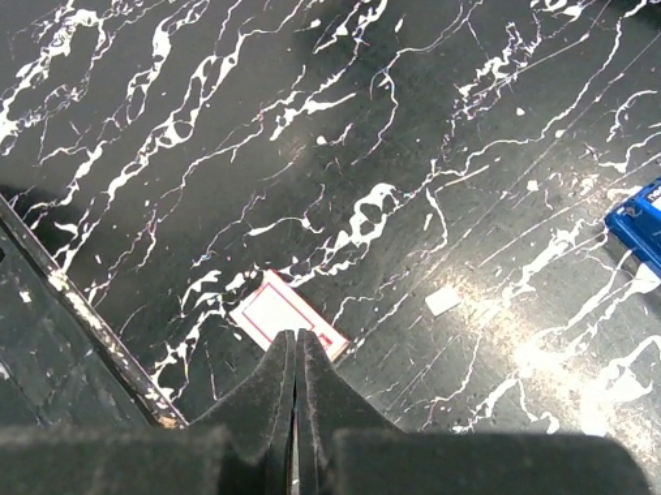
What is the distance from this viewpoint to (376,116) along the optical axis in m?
0.346

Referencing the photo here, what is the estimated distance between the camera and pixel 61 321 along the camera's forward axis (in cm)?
36.0

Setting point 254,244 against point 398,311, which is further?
point 254,244

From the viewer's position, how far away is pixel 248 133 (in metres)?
0.362

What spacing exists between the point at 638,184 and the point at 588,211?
0.031 meters

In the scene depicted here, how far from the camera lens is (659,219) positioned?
0.863 ft

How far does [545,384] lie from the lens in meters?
0.287

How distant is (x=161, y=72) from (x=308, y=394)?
0.359m

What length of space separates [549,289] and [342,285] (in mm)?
121

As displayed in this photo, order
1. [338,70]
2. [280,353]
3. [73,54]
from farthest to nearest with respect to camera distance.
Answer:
[73,54], [338,70], [280,353]

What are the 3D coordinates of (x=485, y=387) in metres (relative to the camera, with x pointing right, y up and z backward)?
(0.088, -0.080, -0.292)

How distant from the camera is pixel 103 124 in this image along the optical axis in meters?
0.389

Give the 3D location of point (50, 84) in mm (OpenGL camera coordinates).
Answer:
(-229, 134, -410)

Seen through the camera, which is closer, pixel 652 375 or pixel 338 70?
pixel 652 375

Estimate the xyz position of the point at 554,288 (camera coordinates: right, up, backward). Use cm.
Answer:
(12.8, -2.4, -29.8)

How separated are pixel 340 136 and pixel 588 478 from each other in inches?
12.92

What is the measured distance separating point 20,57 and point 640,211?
1.543 ft

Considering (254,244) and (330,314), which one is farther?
(254,244)

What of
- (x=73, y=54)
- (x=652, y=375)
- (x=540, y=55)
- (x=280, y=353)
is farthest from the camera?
(x=73, y=54)

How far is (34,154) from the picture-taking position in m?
0.397

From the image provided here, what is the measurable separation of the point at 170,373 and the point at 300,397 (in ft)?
0.868

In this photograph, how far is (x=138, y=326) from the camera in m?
0.344

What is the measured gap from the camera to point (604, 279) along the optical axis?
294mm
